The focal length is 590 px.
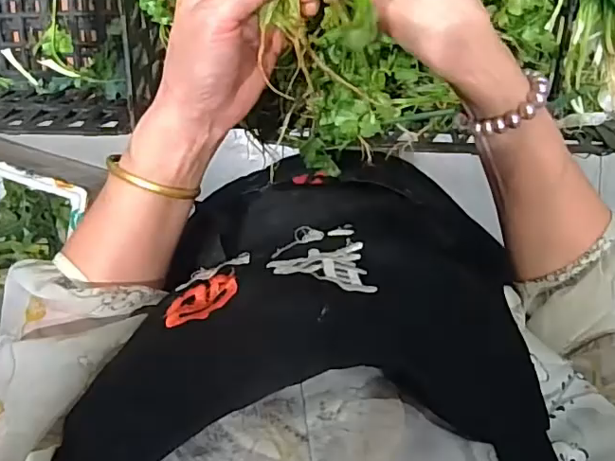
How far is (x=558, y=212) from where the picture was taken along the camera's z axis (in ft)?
1.041

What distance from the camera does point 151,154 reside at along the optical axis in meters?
0.335

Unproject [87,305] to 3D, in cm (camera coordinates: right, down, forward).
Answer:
(-13.2, 4.8, 33.6)

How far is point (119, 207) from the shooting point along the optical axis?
1.127 ft

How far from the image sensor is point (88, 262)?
0.350 meters

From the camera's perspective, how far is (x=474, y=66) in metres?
0.280

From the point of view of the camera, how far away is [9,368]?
0.316 m

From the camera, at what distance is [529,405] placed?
0.227 m

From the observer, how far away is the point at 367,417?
23.4cm

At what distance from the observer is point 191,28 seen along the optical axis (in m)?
0.302

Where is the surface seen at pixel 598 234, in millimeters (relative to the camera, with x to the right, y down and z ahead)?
(176, 7, 324)
